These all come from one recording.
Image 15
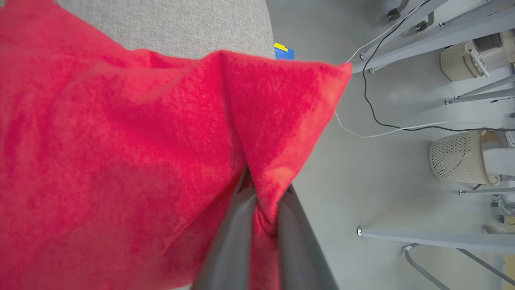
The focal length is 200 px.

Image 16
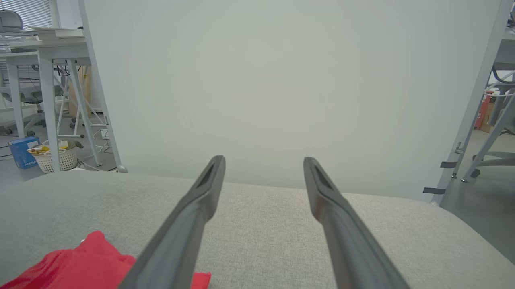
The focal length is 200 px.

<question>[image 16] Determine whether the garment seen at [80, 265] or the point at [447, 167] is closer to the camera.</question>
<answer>Comparing how far the garment seen at [80, 265] and the point at [447, 167] are from the camera, the nearer is the garment seen at [80, 265].</answer>
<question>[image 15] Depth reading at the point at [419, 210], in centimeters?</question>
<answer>In camera coordinates, the point at [419, 210] has a depth of 113.6cm.</answer>
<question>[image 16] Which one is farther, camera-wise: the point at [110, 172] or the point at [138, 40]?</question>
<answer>Of the two, the point at [110, 172] and the point at [138, 40], the farther is the point at [138, 40].</answer>
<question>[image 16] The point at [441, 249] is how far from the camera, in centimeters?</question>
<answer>The distance between the lens and the point at [441, 249] is 30.3cm.</answer>
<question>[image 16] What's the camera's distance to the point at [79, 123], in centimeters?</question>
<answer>The depth of the point at [79, 123] is 244.6cm.</answer>
